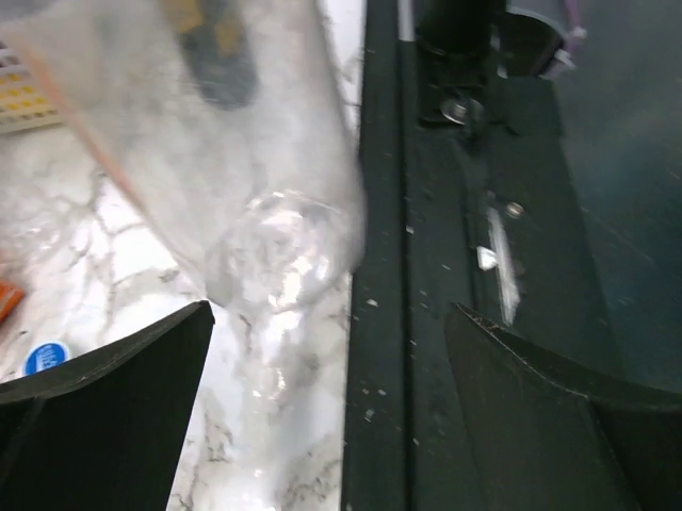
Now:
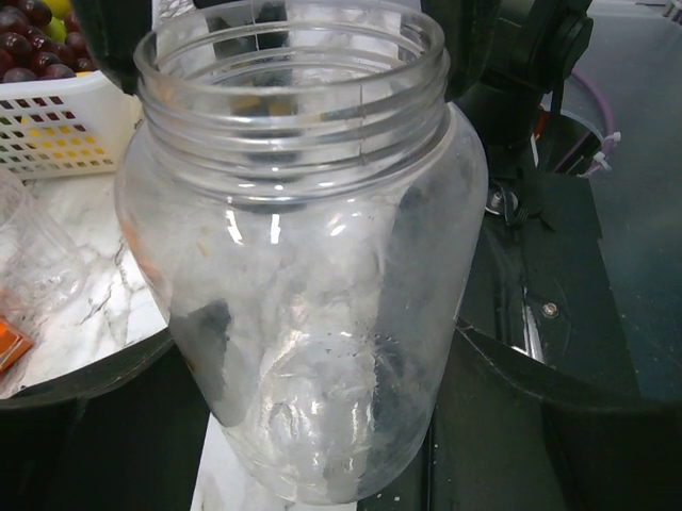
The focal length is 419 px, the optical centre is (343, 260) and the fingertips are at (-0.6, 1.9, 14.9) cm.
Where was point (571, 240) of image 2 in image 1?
[534, 141]
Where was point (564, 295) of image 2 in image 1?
[527, 194]
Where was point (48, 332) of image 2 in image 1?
[38, 281]
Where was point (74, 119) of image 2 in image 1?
[20, 65]
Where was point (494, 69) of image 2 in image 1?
out of view
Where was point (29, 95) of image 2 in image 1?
out of view
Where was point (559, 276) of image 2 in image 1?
[524, 177]
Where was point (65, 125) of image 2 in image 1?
[13, 72]
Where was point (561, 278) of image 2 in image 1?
[525, 179]
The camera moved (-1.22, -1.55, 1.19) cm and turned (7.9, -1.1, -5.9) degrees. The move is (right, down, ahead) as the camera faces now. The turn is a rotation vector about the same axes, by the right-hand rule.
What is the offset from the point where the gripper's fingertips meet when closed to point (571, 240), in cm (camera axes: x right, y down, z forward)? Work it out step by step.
In image 1: (534, 141)
Lens distortion: small
Without the rotation = (534, 141) rotated by (-7.9, 1.1, 5.9) degrees = (547, 221)
Parallax in x = 547 − 571 = -24 px
Pixels from centre = 547 − 343 = 204 px
Depth = (focal length × move right − pixels from centre × move ahead) ÷ parallax = (419 × (-1.22) − 204 × 1.19) ÷ (-24) = (-511.18 − 242.76) ÷ (-24) = -753.94 ÷ (-24) = 31.4 cm
Right of the camera ≈ 17.3 cm
Down from the camera ≈ -1.6 cm
From the fingertips = (right, down, depth) − fingertips = (17.3, -1.6, 31.4) − (-0.6, 1.9, 14.9) = (17.9, -3.5, 16.5) cm
Between the fingers? no
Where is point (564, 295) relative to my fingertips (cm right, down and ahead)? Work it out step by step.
In image 1: (527, 194)
Lens distortion: small
Without the rotation = (527, 194) rotated by (-7.9, 1.1, 5.9) degrees = (538, 271)
Parallax in x = 538 − 564 = -26 px
Pixels from centre = 538 − 343 = 195 px
Depth = (focal length × move right − pixels from centre × move ahead) ÷ parallax = (419 × (-1.22) − 195 × 1.19) ÷ (-26) = (-511.18 − 232.05) ÷ (-26) = -743.23 ÷ (-26) = 28.6 cm
Right of the camera = (x − centre x) × depth ÷ focal length = (564 − 343) × 28.6 ÷ 419 = 15.1 cm
Down from the camera = (y − centre y) × depth ÷ focal length = (295 − 260) × 28.6 ÷ 419 = 2.4 cm
From the fingertips = (right, down, depth) − fingertips = (15.1, 2.4, 28.6) − (-0.6, 1.9, 14.9) = (15.7, 0.5, 13.7) cm
Between the fingers? no
